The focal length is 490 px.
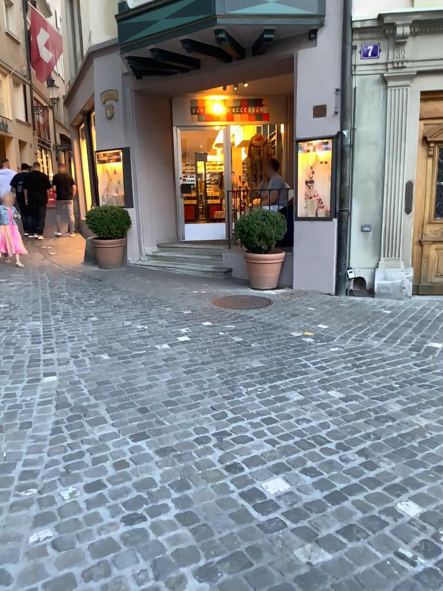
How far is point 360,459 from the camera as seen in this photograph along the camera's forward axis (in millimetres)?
2416

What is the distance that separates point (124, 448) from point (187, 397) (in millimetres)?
713

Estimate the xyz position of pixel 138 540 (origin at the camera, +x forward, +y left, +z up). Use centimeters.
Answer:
(183, 31, -94)

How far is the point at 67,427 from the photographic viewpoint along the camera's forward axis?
8.99 ft

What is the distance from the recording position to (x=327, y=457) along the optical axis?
2436mm

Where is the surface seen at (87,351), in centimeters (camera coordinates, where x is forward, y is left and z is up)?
(402, 109, -51)

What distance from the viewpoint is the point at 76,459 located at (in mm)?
2404

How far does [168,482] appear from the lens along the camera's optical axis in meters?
2.21

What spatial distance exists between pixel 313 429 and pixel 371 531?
86 centimetres

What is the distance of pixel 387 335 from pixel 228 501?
119 inches

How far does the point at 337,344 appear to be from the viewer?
4.32 metres

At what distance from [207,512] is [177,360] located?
6.21ft

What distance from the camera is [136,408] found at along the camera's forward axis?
2980mm

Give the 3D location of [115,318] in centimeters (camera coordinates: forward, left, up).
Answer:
(497, 106, -30)

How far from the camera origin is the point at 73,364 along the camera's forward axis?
371 cm

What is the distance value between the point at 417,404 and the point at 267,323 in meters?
2.05

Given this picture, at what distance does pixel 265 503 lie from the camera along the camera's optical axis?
80.9 inches

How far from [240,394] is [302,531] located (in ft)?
4.46
